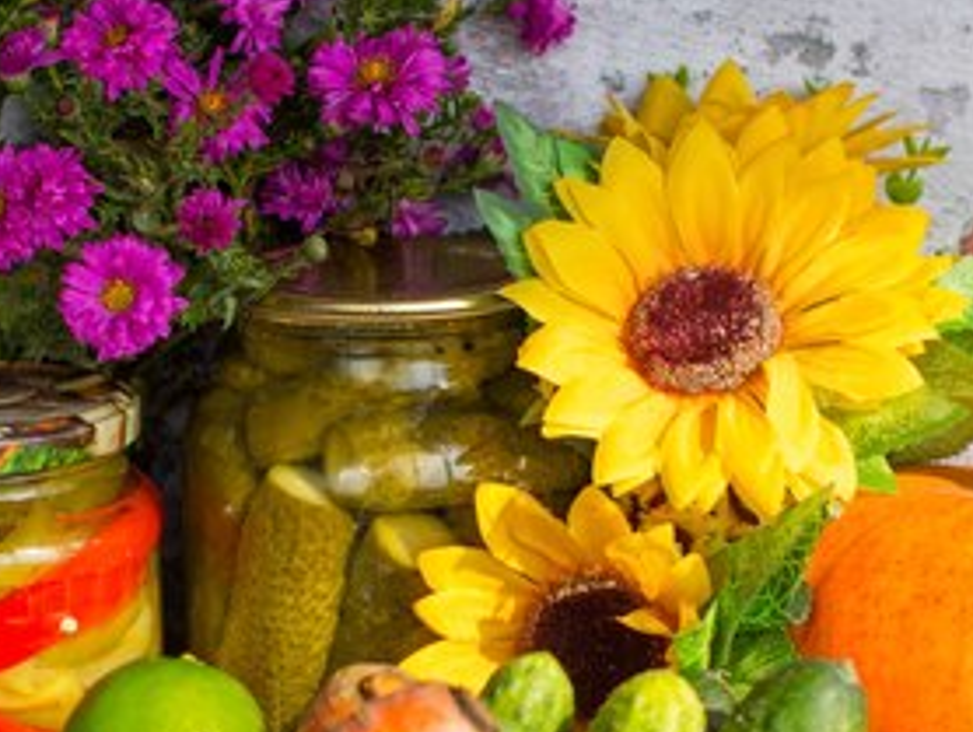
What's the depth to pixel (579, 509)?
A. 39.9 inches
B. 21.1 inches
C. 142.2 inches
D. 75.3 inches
A
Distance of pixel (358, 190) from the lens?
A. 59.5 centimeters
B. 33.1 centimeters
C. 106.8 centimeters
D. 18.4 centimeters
C
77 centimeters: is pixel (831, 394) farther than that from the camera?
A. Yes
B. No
A
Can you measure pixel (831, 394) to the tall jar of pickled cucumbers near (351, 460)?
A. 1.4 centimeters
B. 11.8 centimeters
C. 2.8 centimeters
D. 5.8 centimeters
B
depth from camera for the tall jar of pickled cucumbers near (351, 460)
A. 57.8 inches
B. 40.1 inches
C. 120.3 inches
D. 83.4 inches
B
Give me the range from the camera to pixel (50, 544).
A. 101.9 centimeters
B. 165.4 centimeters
A
